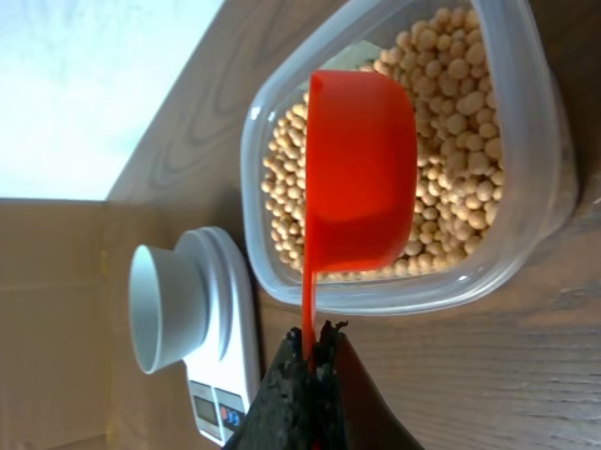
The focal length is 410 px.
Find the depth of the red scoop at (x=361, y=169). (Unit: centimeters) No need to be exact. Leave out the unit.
10
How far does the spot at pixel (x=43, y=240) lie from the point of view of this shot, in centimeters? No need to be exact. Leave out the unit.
106
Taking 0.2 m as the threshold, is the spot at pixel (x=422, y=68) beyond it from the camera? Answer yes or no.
No
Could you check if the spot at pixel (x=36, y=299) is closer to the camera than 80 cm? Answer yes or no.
No
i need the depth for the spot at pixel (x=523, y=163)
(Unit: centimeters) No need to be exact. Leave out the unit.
11
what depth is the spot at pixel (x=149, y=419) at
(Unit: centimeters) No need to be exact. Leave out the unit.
71
